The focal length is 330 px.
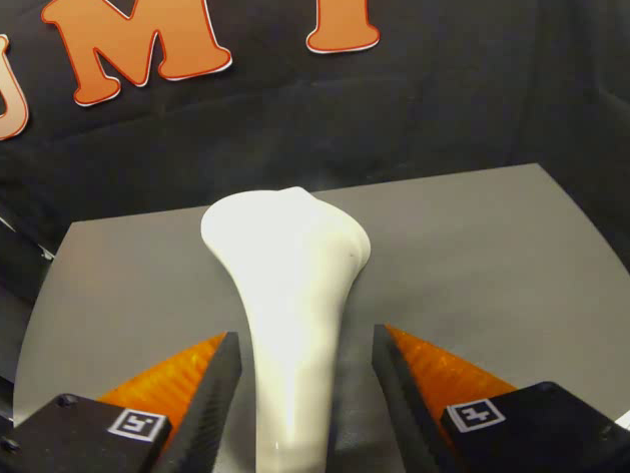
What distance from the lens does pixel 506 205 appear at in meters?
0.271

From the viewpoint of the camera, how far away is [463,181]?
0.302 m

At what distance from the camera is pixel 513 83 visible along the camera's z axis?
28.82 inches

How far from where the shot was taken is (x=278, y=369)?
0.153m

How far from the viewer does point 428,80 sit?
0.712 metres

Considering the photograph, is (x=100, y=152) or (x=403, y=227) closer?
(x=403, y=227)

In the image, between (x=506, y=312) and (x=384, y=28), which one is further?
(x=384, y=28)

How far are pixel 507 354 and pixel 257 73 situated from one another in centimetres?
70.3

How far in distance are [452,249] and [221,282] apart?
0.180m

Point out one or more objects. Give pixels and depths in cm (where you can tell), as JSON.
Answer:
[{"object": "black cloth wall", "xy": [455, 92], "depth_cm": 74.8}, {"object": "white garment steamer", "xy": [289, 273]}]

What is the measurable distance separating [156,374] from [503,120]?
107.8 cm

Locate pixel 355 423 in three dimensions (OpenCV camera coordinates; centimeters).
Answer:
(2.5, 12.8, 16.4)

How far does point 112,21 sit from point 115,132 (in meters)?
0.312

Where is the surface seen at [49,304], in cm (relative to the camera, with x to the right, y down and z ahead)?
(-23.7, 7.8, 21.9)

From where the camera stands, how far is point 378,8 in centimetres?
54.1

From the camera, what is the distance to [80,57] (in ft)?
1.514

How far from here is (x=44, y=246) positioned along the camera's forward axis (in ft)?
3.071

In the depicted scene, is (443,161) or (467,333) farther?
(443,161)
